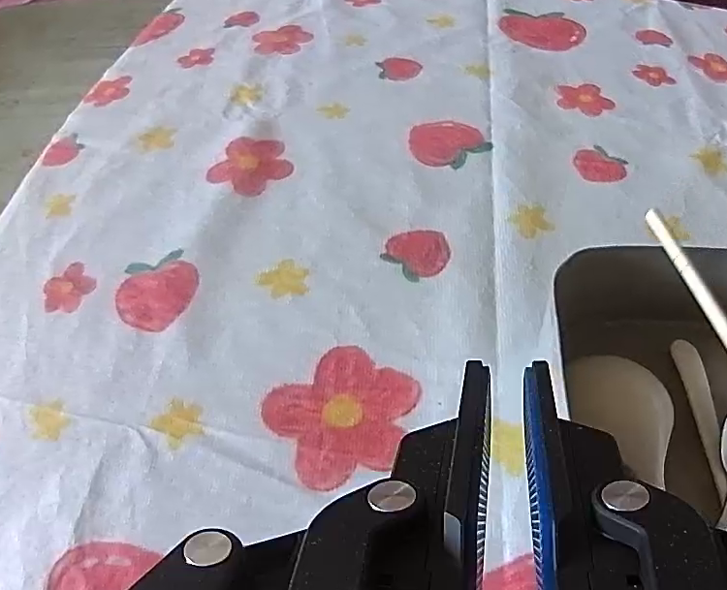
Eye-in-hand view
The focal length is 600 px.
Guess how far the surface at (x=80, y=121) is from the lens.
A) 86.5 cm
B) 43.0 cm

B

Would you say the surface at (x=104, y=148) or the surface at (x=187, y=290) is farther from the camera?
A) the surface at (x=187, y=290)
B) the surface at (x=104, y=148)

B

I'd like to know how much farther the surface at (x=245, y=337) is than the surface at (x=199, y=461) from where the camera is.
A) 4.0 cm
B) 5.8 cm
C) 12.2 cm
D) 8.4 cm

A

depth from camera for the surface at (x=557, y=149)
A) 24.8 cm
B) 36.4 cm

B

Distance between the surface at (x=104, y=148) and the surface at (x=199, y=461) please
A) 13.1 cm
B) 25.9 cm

B

